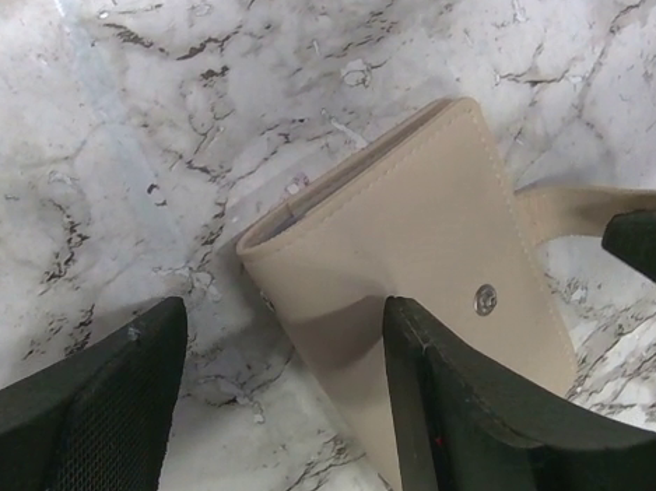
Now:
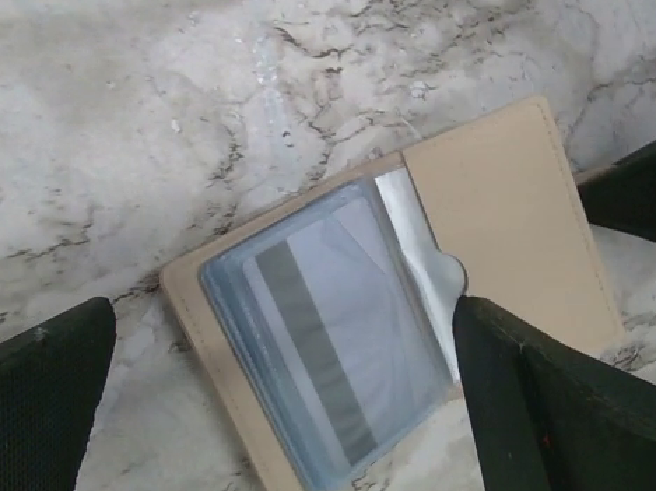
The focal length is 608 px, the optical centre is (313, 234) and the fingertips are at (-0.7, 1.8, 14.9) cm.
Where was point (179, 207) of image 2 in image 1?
[2, 333]
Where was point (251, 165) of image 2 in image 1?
[104, 247]
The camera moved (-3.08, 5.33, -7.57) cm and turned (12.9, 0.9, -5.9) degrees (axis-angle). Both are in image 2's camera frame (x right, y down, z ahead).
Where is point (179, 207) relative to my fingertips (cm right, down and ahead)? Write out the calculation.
In image 1: (2, 333)
Lens distortion: small
Corrected for the turn = (2, 333) rotated by (-12.9, -0.9, 5.9) degrees = (-46, 446)
Parallax in y = 446 − 207 = 239 px
Pixels from centre = 446 − 234 = 212 px
Depth = (focal length × move down − pixels from centre × move ahead) / parallax = (608 × 5.33 − 212 × (-7.57)) / 239 = (3240.64 − (-1604.84)) / 239 = 4845.48 / 239 = 20.3 cm
Right of the camera = (x − centre x) × depth / focal length = (179 − 313) × 20.3 / 608 = -4.5 cm
Down from the camera = (y − centre y) × depth / focal length = (207 − 234) × 20.3 / 608 = -0.9 cm
From the fingertips = (right, down, depth) − fingertips = (-4.5, -0.9, 20.3) − (-0.7, 1.8, 14.9) = (-3.8, -2.7, 5.4) cm
Between the fingers? no
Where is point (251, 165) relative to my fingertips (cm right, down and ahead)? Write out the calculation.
In image 1: (104, 247)
Lens distortion: small
Corrected for the turn = (104, 247) rotated by (-12.9, -0.9, 5.9) degrees = (80, 364)
Parallax in y = 364 − 165 = 199 px
Pixels from centre = 364 − 234 = 130 px
Depth = (focal length × move down − pixels from centre × move ahead) / parallax = (608 × 5.33 − 130 × (-7.57)) / 199 = (3240.64 − (-984.1)) / 199 = 4224.74 / 199 = 21.2 cm
Right of the camera = (x − centre x) × depth / focal length = (251 − 313) × 21.2 / 608 = -2.2 cm
Down from the camera = (y − centre y) × depth / focal length = (165 − 234) × 21.2 / 608 = -2.4 cm
From the fingertips = (right, down, depth) − fingertips = (-2.2, -2.4, 21.2) − (-0.7, 1.8, 14.9) = (-1.5, -4.2, 6.3) cm
Between the fingers? no
